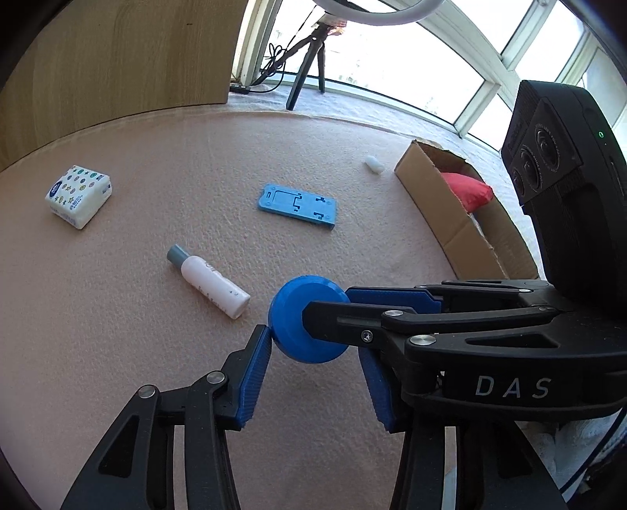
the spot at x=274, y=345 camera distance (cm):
16.0
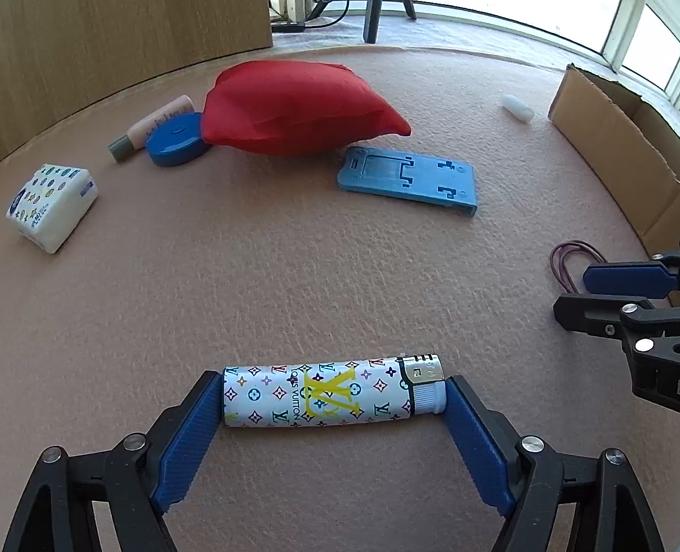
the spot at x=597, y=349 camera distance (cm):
12.3
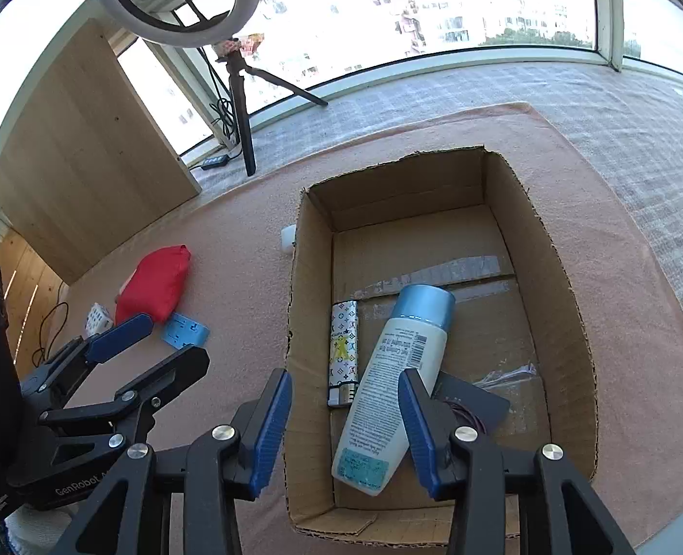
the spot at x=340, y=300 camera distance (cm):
24.7
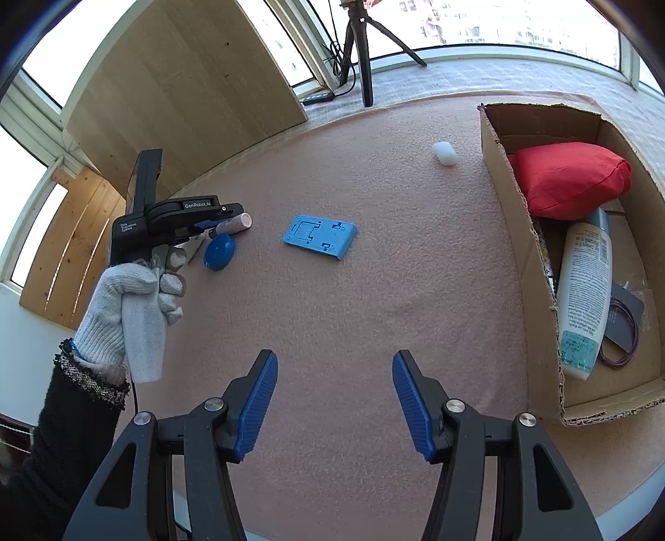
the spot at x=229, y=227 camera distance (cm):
30.2
